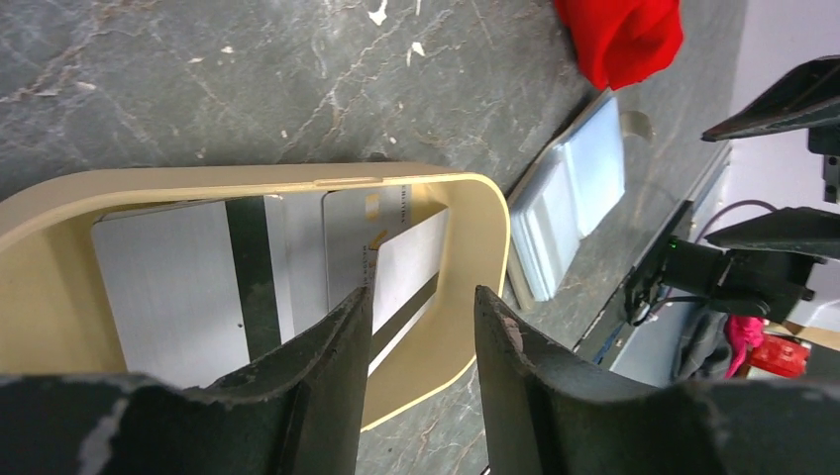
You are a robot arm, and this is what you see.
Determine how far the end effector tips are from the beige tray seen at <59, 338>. Approximately 110 mm.
